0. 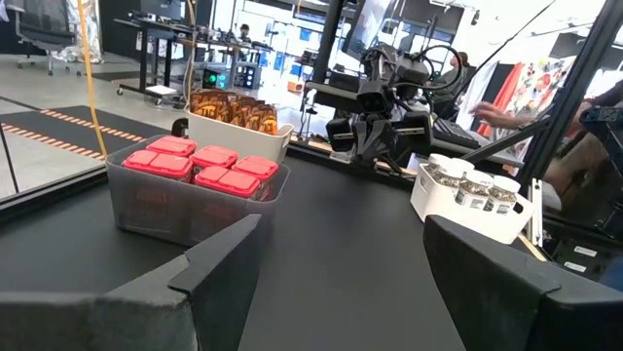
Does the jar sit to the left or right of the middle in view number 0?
Right.

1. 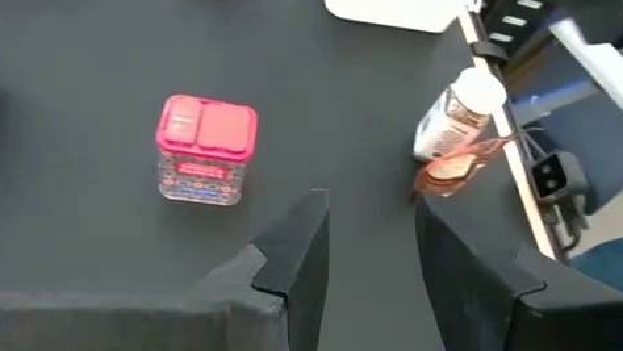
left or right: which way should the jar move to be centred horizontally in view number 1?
Right.

